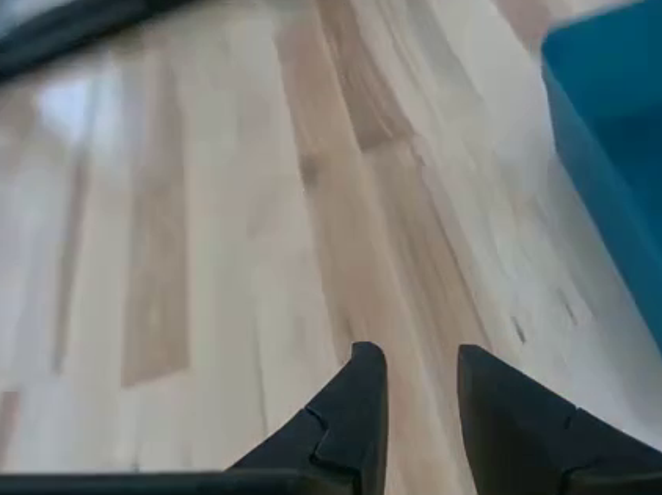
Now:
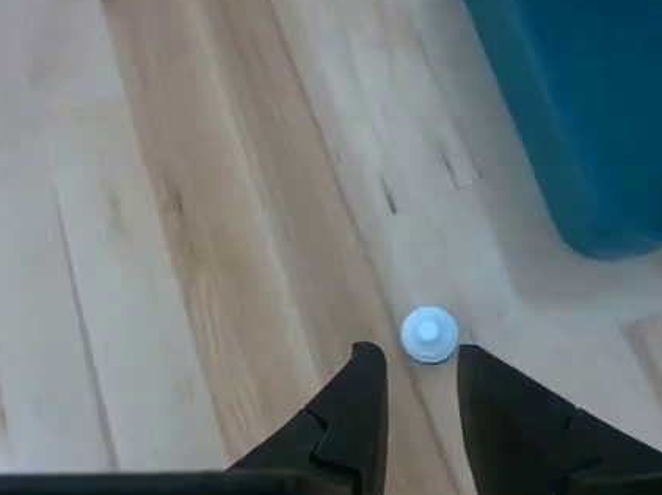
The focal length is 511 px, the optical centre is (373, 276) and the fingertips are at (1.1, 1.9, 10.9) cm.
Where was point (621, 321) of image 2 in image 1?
out of view
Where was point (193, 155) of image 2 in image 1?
[363, 294]
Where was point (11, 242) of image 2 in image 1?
[218, 348]
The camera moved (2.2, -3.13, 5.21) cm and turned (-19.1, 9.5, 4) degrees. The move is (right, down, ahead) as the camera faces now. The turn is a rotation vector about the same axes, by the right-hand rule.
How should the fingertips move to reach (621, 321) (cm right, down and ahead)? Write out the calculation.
In image 1: out of view, so can't triangulate
Depth by eye ≈ 18.2 cm
Right of the camera = (x - centre x) × depth / focal length = (621 - 373) × 18.2 / 511 = 8.8 cm
Down from the camera = (y - centre y) × depth / focal length = (321 - 276) × 18.2 / 511 = 1.6 cm
Offset = (right, down, depth) - fingertips = (8.8, 1.6, 18.2) - (1.1, 1.9, 10.9) = (7.7, -0.3, 7.3) cm
Would the fingertips close on that exact spot? no
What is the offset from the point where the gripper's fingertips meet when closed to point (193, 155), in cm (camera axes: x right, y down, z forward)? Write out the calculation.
In image 1: (363, 294)
Lens distortion: small
With the camera's turn undone = (363, 294) rotated by (19.1, -9.5, -4) degrees = (269, 121)
Shift in x = 269 - 193 = 76 px
Pixels from centre = 269 - 373 = -104 px
Depth = (focal length × move right - pixels from centre × move ahead) / shift = (511 × 2.2 - (-104) × 5.21) / 76 = (1124.2 - (-541.84)) / 76 = 1666.04 / 76 = 21.9 cm
Right of the camera = (x - centre x) × depth / focal length = (193 - 373) × 21.9 / 511 = -7.7 cm
Down from the camera = (y - centre y) × depth / focal length = (155 - 276) × 21.9 / 511 = -5.2 cm
Offset = (right, down, depth) - fingertips = (-7.7, -5.2, 21.9) - (1.1, 1.9, 10.9) = (-8.8, -7.1, 11.0) cm
Would the fingertips close on that exact spot? no
